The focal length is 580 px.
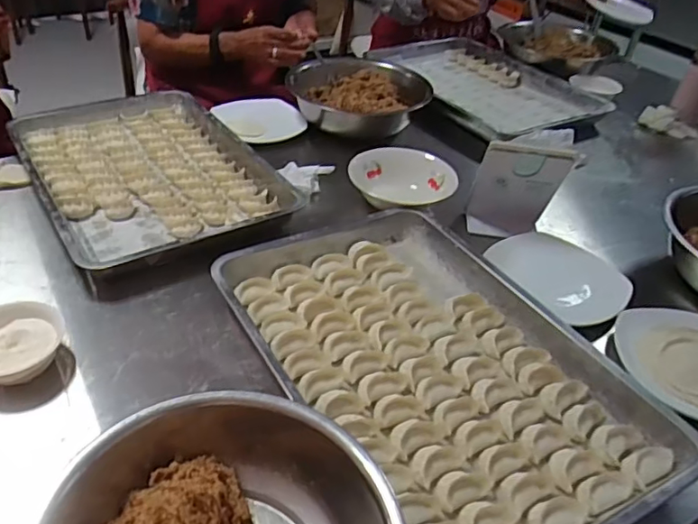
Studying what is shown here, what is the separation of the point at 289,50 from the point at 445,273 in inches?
24.90

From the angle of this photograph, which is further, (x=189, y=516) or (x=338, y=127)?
(x=338, y=127)

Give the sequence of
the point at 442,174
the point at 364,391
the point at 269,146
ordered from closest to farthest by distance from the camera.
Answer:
the point at 364,391 < the point at 442,174 < the point at 269,146

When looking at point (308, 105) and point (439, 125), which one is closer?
point (308, 105)

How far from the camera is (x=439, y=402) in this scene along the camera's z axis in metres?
0.626

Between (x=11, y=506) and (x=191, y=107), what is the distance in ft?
2.580

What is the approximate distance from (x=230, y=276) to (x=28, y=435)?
29.2 centimetres

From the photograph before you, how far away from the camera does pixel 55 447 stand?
1.769 ft

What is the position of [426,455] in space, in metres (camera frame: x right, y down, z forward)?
(0.074, 0.188, 0.564)

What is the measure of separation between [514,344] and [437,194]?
0.313 m

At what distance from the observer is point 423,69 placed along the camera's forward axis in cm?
138.3

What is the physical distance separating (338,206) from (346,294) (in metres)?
0.241

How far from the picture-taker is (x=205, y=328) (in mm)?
694

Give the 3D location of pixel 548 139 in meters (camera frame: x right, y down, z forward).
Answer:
(0.349, -0.215, 1.050)

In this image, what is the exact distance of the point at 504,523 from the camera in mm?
528

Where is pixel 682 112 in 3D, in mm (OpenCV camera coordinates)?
(680, -306, 1249)

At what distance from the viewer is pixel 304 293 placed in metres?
0.738

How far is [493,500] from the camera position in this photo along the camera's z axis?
0.564 meters

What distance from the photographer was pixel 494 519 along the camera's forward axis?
52.6 cm

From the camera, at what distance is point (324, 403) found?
1.960 ft

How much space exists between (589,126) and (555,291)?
0.456 meters

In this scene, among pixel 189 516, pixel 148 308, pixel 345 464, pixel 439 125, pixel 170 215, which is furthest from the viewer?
pixel 439 125

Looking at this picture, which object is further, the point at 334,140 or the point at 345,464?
the point at 334,140
